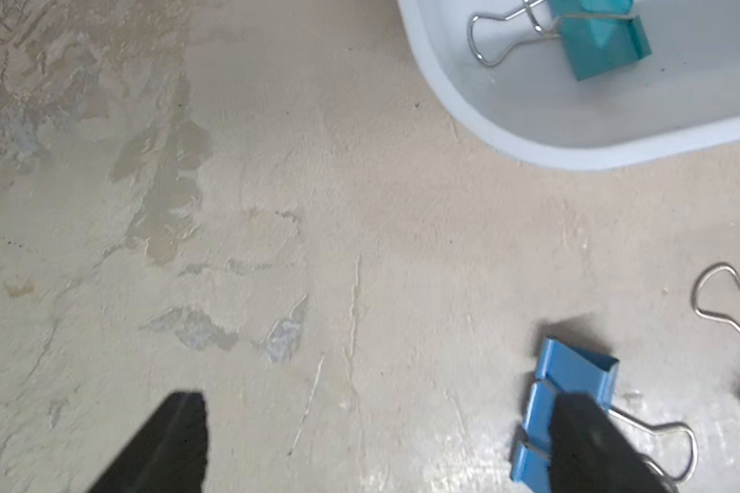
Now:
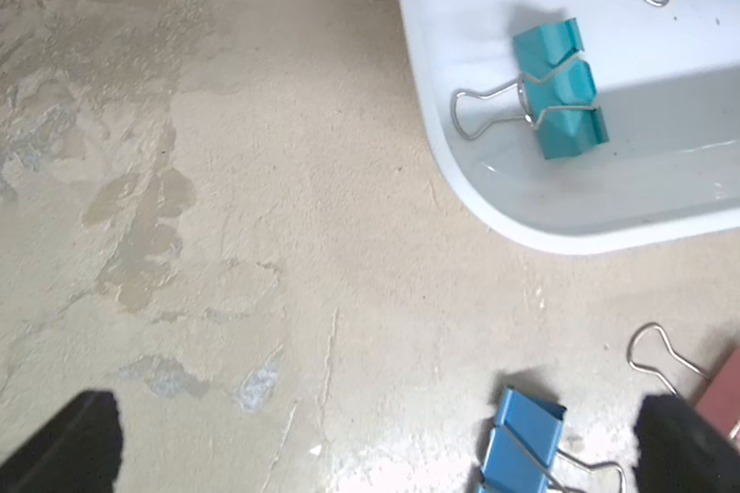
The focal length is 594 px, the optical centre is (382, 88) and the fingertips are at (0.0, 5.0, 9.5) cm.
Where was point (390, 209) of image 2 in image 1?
[409, 149]
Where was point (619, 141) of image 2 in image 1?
[665, 53]
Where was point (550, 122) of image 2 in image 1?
[569, 32]
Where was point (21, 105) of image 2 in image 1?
[50, 69]
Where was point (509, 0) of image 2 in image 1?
out of view
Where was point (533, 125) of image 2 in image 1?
[560, 43]
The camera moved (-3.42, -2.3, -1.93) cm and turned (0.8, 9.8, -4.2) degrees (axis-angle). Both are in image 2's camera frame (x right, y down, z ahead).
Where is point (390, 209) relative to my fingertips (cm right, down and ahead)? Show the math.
Same point in image 1: (409, 149)
Lens distortion: small
Without the rotation = (409, 149) rotated by (-0.8, -9.8, 4.2) degrees = (302, 156)
Parallax in x = 302 - 390 = -88 px
Pixels from centre = 302 - 382 = -80 px
Depth = (focal length × move right - pixels from centre × move ahead) / parallax = (594 × (-3.42) - (-80) × (-1.93)) / (-88) = (-2031.48 - 154.4) / (-88) = -2185.88 / (-88) = 24.8 cm
Right of the camera ≈ 0.3 cm
Down from the camera ≈ 4.8 cm
From the fingertips = (right, down, depth) - fingertips = (0.3, 4.8, 24.8) - (0.0, 5.0, 9.5) = (0.3, -0.2, 15.3) cm
Would closing now pinch that exact spot? no
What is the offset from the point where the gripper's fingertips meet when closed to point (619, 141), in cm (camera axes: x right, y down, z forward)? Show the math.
Same point in image 1: (665, 53)
Lens distortion: small
Without the rotation = (665, 53) rotated by (-0.8, -9.8, 4.2) degrees = (550, 79)
Parallax in x = 550 - 619 = -69 px
Pixels from centre = 550 - 382 = 168 px
Depth = (focal length × move right - pixels from centre × move ahead) / parallax = (594 × (-3.42) - 168 × (-1.93)) / (-69) = (-2031.48 - (-324.24)) / (-69) = -1707.24 / (-69) = 24.7 cm
Right of the camera = (x - centre x) × depth / focal length = (619 - 382) × 24.7 / 594 = 9.9 cm
Down from the camera = (y - centre y) × depth / focal length = (141 - 88) × 24.7 / 594 = 2.2 cm
From the fingertips = (right, down, depth) - fingertips = (9.9, 2.2, 24.7) - (0.0, 5.0, 9.5) = (9.9, -2.8, 15.2) cm
Would closing now pinch that exact spot? no
